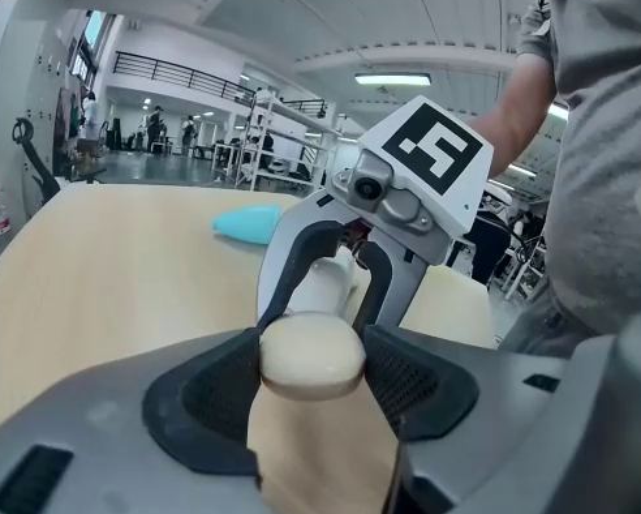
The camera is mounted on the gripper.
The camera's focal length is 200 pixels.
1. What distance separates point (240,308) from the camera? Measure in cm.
23.3 centimeters
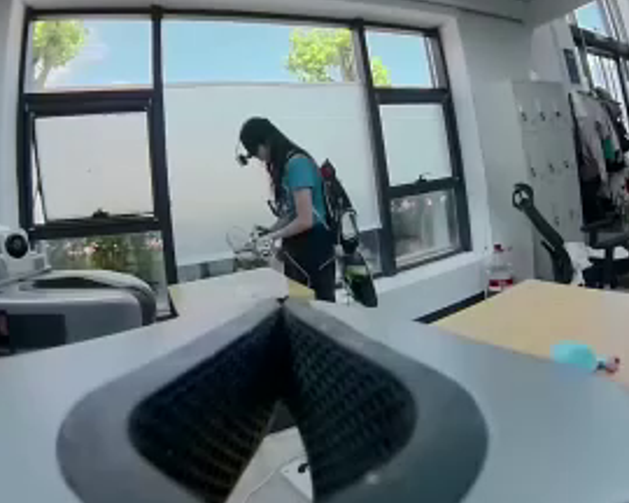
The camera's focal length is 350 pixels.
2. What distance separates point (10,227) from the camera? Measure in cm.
171.6 centimeters
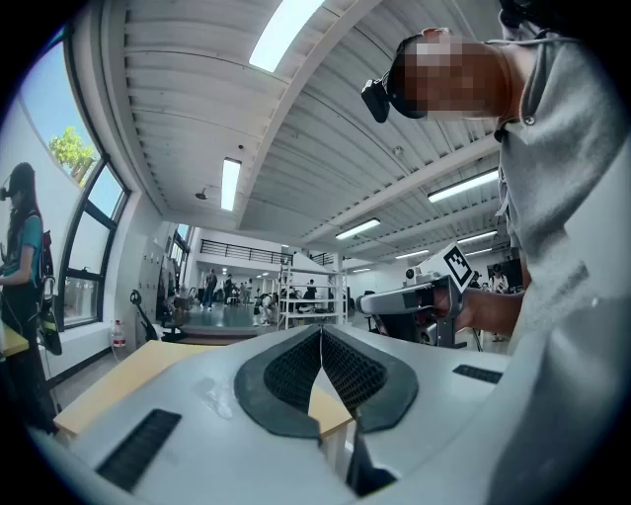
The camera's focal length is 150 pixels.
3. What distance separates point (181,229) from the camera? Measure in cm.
457.4 centimeters
